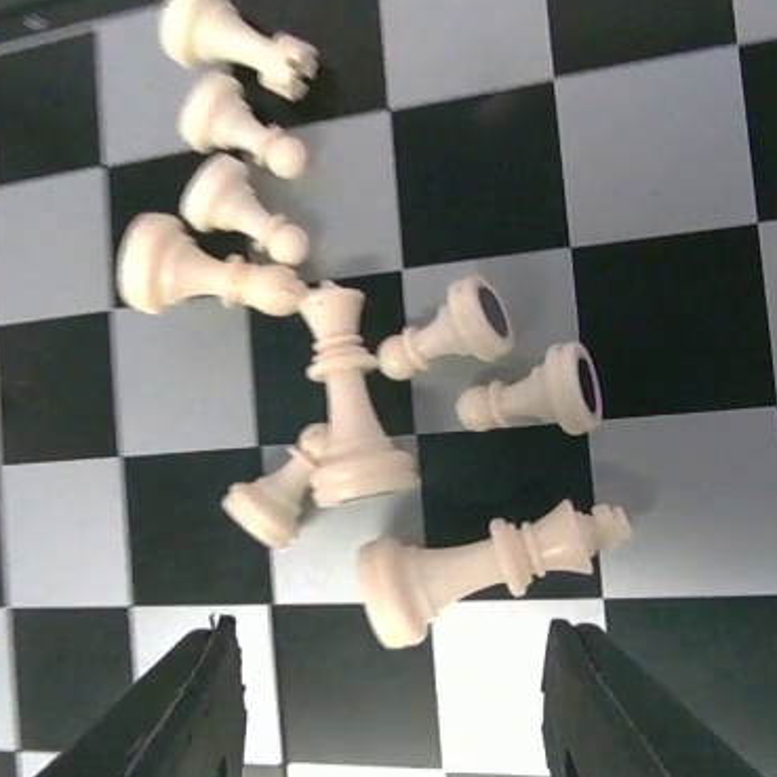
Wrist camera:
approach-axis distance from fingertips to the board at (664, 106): 8.1 cm
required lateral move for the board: Right
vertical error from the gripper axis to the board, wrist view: Up 5.2 cm
